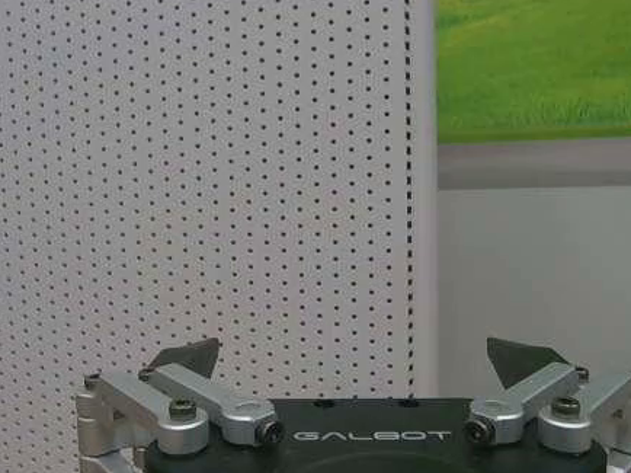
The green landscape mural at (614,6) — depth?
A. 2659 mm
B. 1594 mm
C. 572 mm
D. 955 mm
D
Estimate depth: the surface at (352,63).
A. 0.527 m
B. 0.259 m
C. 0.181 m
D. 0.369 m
A
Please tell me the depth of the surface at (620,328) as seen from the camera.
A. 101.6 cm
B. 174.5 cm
A
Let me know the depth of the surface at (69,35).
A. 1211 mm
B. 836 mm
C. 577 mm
C
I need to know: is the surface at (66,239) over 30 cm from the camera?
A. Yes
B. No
A
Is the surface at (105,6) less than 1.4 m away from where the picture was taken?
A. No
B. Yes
B
